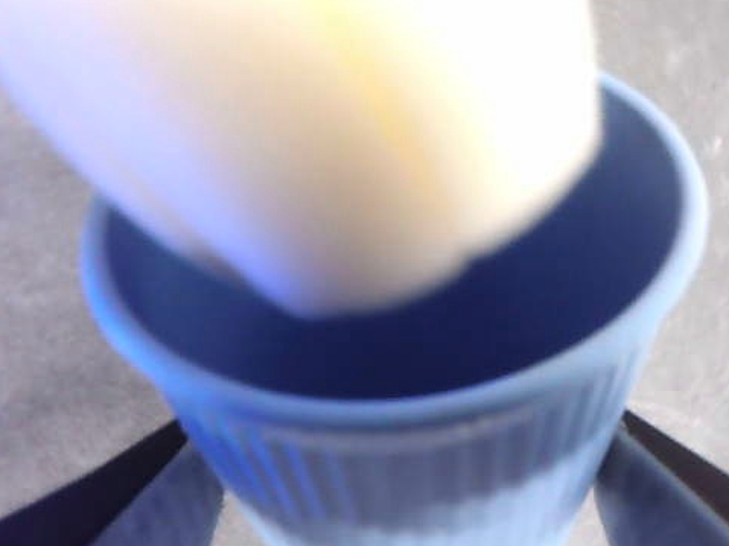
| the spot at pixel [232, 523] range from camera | 23.7 cm. |
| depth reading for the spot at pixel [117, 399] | 20.1 cm. |
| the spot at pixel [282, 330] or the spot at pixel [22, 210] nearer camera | The spot at pixel [282, 330]. |
